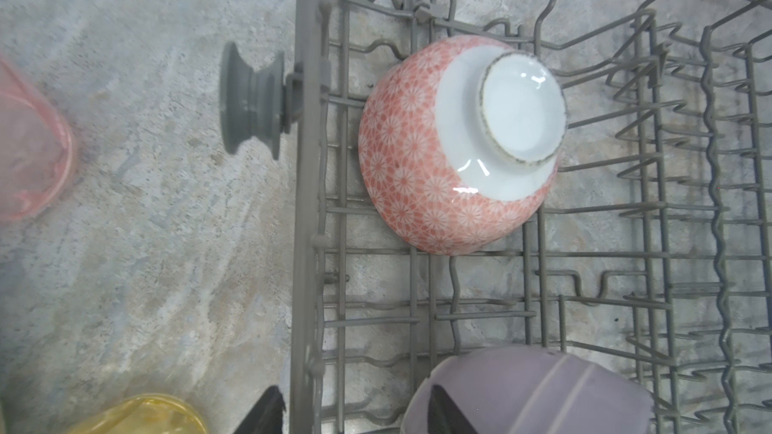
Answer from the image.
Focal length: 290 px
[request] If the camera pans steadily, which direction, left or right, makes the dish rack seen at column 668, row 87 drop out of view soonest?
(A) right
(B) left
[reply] B
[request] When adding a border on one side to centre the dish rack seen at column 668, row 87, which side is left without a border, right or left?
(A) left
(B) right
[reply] A
